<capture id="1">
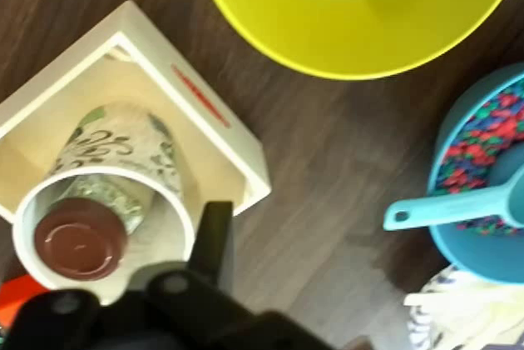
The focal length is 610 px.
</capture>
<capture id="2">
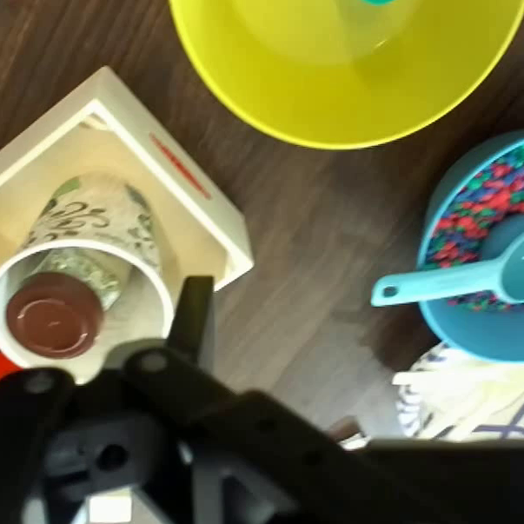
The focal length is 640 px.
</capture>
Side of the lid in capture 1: left.
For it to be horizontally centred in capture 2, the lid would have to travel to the right.
